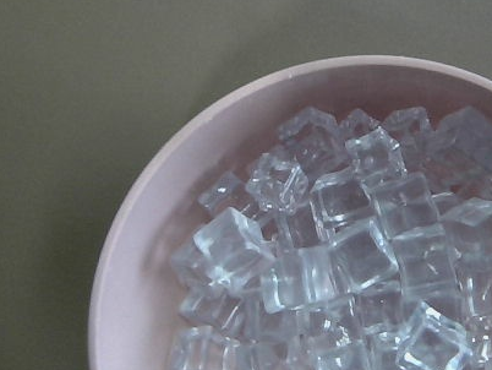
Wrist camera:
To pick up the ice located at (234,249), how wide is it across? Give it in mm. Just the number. 27
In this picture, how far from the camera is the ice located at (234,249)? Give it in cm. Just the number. 22.2
